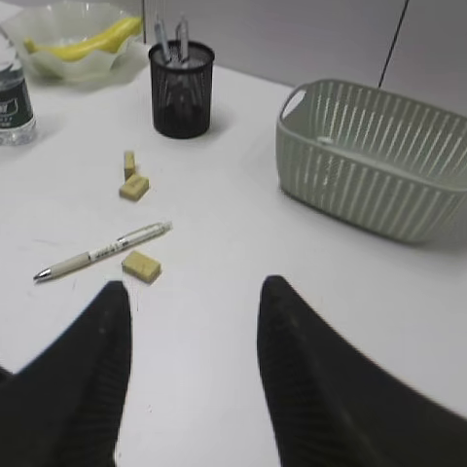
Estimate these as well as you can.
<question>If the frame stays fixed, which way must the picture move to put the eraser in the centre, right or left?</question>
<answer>right</answer>
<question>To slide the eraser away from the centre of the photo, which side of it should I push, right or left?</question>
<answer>right</answer>
